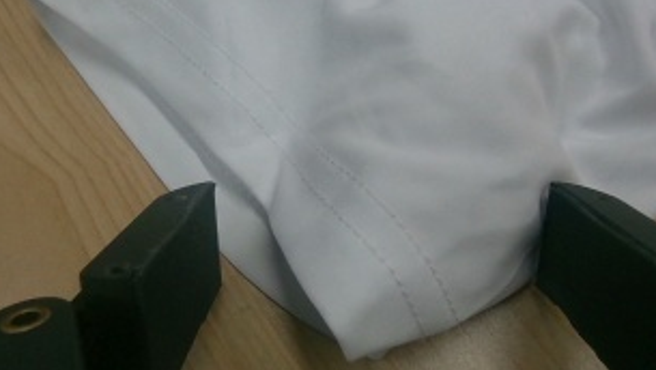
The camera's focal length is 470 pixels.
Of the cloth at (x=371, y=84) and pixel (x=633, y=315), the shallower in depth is pixel (x=633, y=315).
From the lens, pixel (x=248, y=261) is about 3.7 inches away.
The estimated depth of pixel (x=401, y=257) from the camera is 3.0 inches.
